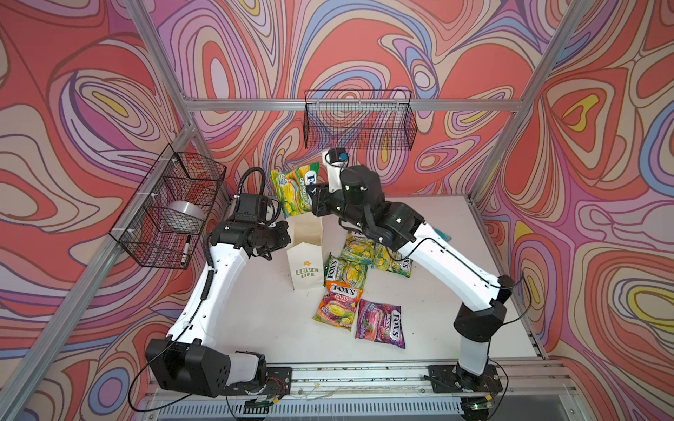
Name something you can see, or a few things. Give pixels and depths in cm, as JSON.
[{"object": "purple berries candy bag", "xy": [378, 322], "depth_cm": 82.7}, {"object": "silver tape roll", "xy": [185, 207], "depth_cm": 75.2}, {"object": "orange fruits candy bag", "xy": [338, 306], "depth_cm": 85.9}, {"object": "aluminium front rail", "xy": [303, 381], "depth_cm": 75.8}]
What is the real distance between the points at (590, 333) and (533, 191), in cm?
45.1
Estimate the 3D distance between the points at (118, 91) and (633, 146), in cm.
125.3
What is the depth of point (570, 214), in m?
0.744
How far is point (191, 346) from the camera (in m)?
0.387
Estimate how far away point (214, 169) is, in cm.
88.3
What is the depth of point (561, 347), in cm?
77.9
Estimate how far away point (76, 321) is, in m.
0.513
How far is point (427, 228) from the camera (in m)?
0.476
